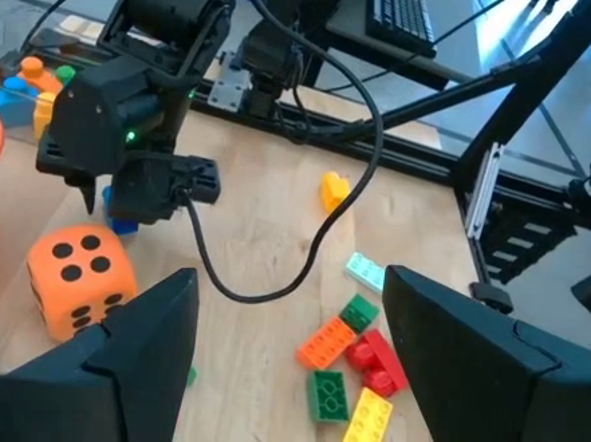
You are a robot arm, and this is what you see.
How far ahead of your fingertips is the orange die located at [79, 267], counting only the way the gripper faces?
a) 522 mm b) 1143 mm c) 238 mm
c)
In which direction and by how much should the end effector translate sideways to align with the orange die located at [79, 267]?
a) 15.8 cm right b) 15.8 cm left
b)
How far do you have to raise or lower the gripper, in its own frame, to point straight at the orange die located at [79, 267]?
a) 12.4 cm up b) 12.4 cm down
b)
